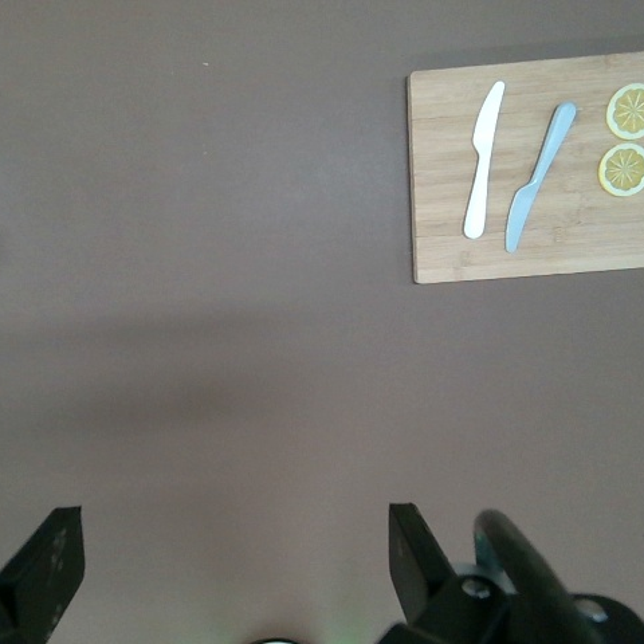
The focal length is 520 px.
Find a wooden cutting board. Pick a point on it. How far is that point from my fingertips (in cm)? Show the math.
Where the fingertips would meet: pixel (235, 513), depth ≈ 16.4 cm
Wooden cutting board: pixel (581, 228), depth ≈ 60.4 cm
Ahead = object depth − fingertip depth = 60.4 − 16.4 = 44.0 cm
Right of the fingertips ≈ 37.6 cm
Down from the fingertips ≈ -17.2 cm
Distance = √(ahead² + right² + down²) = √(44.0² + 37.6² + (-17.2)²) = 60.4 cm
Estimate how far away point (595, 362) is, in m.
0.642
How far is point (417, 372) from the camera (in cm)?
64.8
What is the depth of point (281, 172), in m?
0.611
